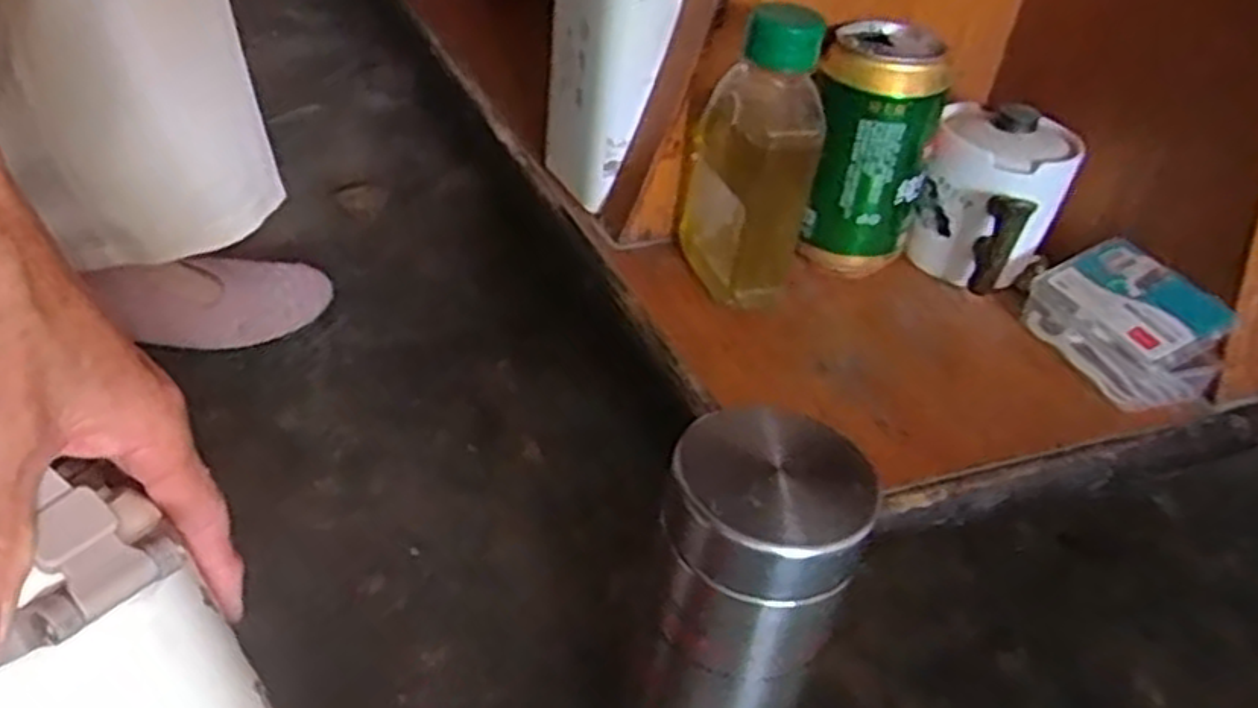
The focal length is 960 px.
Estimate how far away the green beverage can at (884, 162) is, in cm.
49.1
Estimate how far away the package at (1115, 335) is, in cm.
46.7
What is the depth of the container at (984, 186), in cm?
50.5
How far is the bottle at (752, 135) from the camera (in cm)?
45.5
